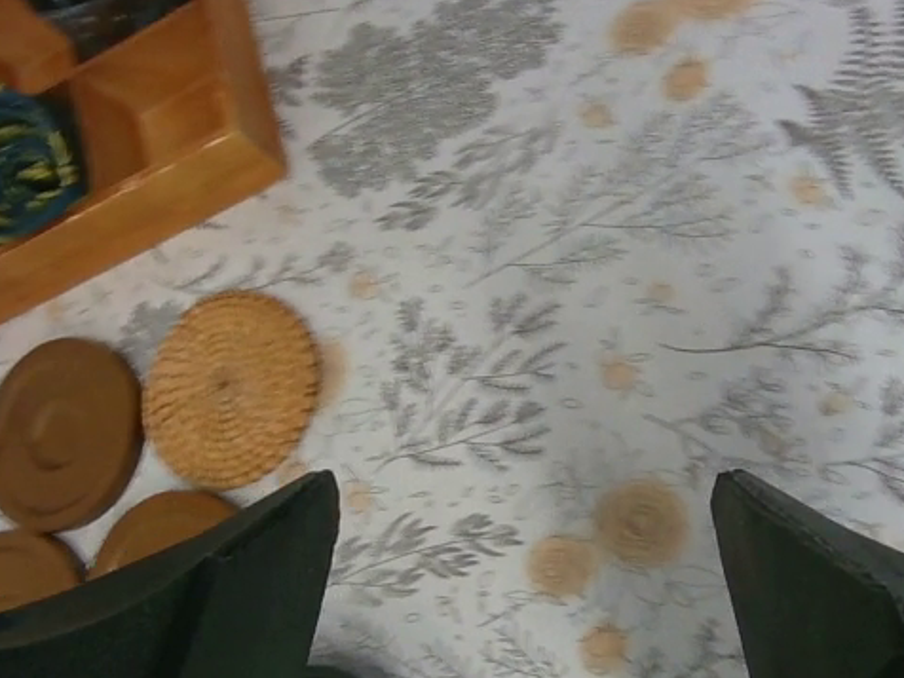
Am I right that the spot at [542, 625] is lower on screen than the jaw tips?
Yes.
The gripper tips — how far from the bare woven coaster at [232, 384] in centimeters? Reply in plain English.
The bare woven coaster at [232, 384] is 28.4 cm away.
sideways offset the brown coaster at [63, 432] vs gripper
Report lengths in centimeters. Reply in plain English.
25.9 cm to the left, approximately.
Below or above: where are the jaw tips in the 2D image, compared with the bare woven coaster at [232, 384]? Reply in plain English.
The jaw tips appear below the bare woven coaster at [232, 384] in the 2D image.
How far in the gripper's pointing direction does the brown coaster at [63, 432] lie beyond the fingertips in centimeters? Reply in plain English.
Looks like 16.5 cm.
